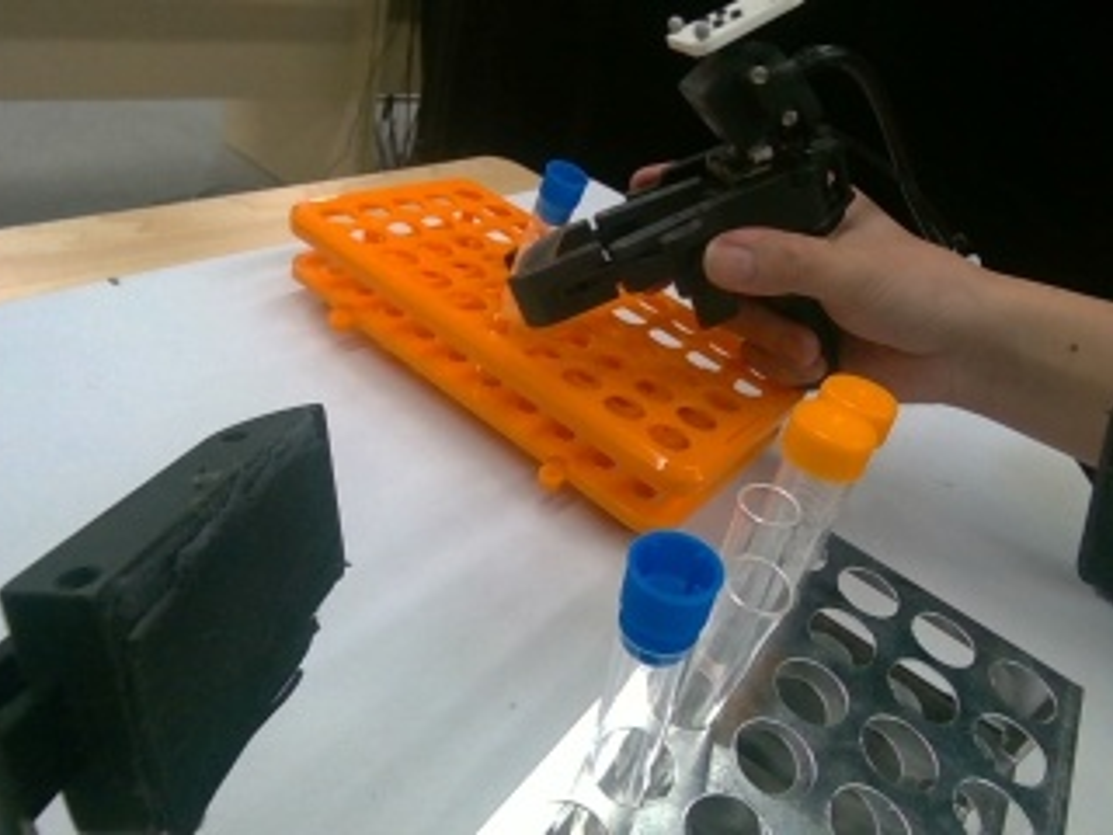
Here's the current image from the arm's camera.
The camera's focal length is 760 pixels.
[request] distance camera the blue cap at (673, 572)
A rough figure will do.
[reply] It's roughly 13 cm from the lens.
[request] is the blue cap at (673, 572) over 3 cm wide
(yes/no)
[reply] no
[request] What is the longest dimension of the blue cap at (673, 572)? A rough figure will do.
[reply] 2 cm or so.
